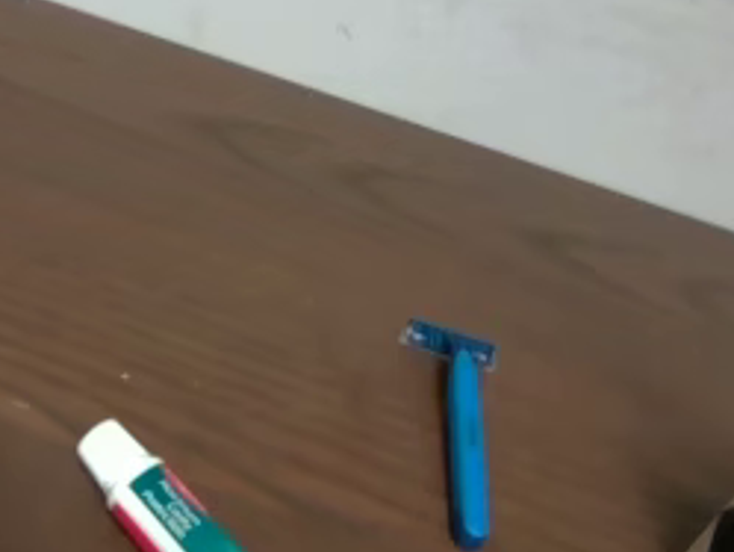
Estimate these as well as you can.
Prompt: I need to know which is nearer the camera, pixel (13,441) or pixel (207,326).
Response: Pixel (13,441), I think.

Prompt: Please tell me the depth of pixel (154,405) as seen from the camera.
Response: 33.9 cm from the camera.

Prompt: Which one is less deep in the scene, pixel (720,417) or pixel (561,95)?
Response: That's pixel (720,417).

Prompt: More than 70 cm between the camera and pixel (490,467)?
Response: no

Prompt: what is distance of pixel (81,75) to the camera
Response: Around 51.7 cm.

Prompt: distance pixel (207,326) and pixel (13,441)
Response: About 10.4 cm.

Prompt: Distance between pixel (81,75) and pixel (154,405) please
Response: They're about 25.3 cm apart.

